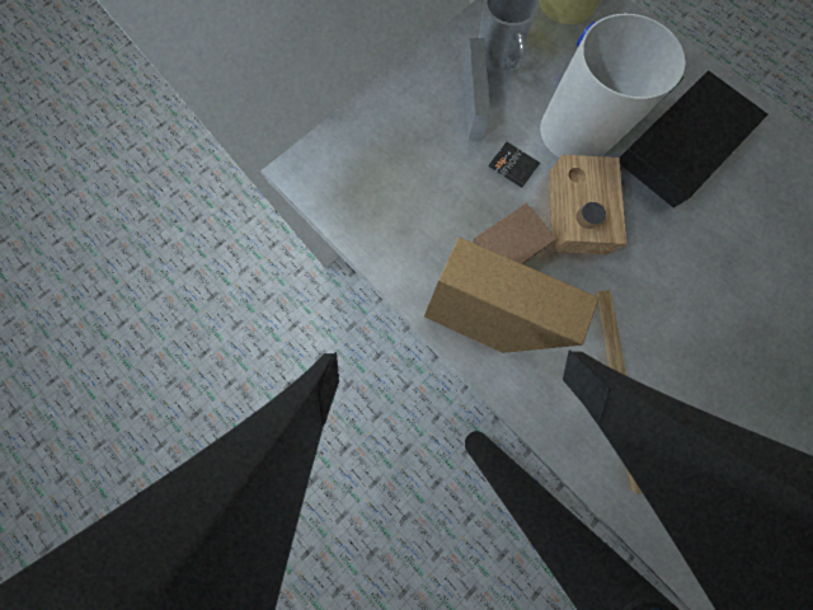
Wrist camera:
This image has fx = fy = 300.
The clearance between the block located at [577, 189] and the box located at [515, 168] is 0.017 m.
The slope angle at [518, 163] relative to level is 0 degrees.
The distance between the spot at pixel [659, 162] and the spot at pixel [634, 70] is 0.121 m.
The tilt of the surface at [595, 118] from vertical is 2 degrees.
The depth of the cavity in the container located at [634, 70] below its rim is 0.110 m.
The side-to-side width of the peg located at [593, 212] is 0.030 m.
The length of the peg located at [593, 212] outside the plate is 0.013 m.
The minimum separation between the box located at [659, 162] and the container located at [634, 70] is 0.017 m.
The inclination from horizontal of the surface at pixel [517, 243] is 0 degrees.
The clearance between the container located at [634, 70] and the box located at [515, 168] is 0.030 m.
